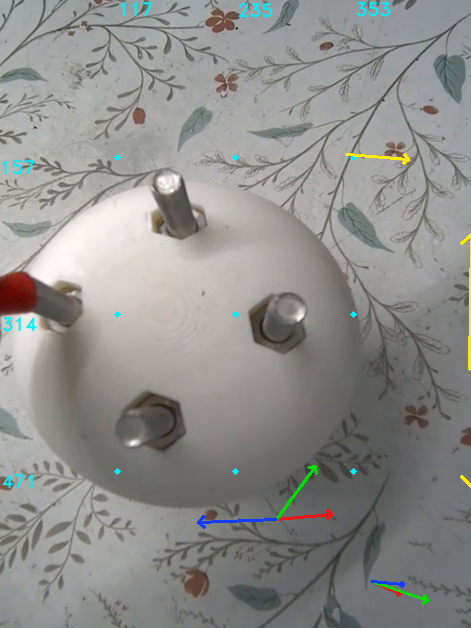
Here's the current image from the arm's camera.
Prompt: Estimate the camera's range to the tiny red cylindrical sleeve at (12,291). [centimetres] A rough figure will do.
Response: 8

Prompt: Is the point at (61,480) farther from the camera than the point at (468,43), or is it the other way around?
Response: point at (468,43)

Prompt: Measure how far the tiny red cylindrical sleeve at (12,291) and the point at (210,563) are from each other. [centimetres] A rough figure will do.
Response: 17

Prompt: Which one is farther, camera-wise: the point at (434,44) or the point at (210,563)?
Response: point at (434,44)

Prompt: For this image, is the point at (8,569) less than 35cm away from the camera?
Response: yes

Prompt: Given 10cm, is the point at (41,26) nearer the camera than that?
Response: no

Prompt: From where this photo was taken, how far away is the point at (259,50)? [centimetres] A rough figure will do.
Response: 26

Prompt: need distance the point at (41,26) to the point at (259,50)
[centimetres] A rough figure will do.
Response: 13

